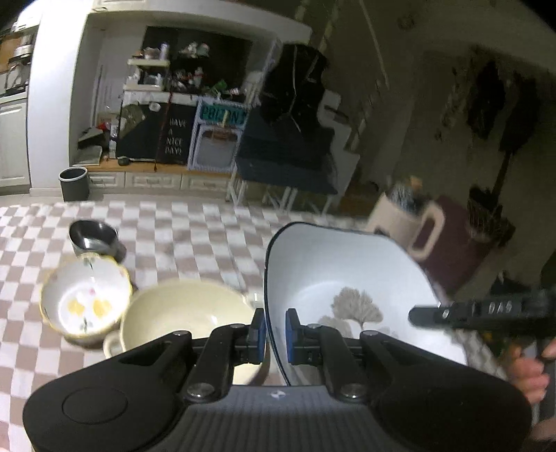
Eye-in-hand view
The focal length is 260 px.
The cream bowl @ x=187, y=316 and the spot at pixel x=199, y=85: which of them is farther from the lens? The spot at pixel x=199, y=85.
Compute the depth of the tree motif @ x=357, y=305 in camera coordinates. 20.1 centimetres.
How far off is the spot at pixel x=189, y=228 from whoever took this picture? 53.2 centimetres.
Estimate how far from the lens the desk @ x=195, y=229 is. 53.5 centimetres.
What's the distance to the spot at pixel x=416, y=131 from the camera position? 234.1 centimetres.
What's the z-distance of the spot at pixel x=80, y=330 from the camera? 27.5 centimetres.
